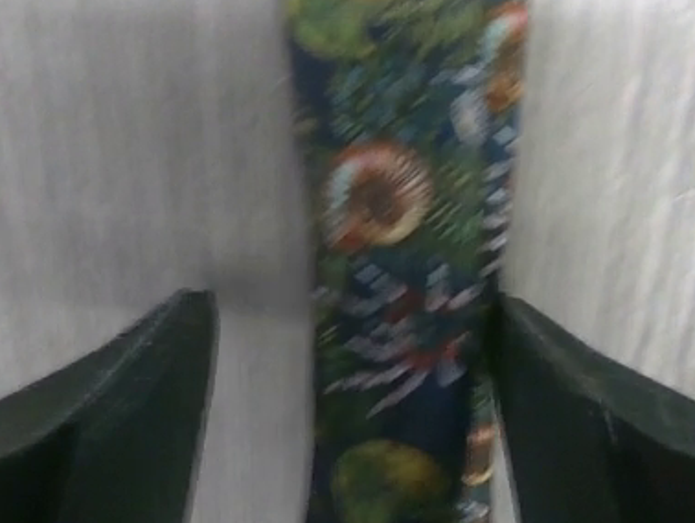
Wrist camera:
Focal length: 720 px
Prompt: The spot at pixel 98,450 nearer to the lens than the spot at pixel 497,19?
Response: yes

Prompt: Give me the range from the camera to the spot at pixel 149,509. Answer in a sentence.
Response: Measured from the camera, the spot at pixel 149,509 is 10.2 cm away.

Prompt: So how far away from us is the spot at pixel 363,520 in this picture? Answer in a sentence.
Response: The camera is separated from the spot at pixel 363,520 by 13.5 cm.

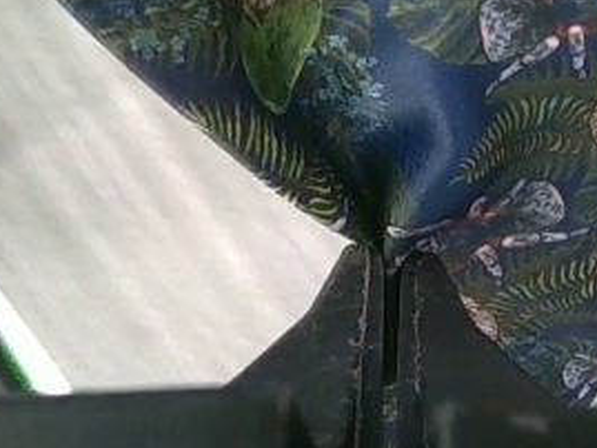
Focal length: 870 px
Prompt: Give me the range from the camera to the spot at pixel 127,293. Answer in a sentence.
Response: Measured from the camera, the spot at pixel 127,293 is 25.1 cm away.

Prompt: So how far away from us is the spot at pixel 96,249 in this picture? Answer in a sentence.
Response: The camera is separated from the spot at pixel 96,249 by 24.8 cm.

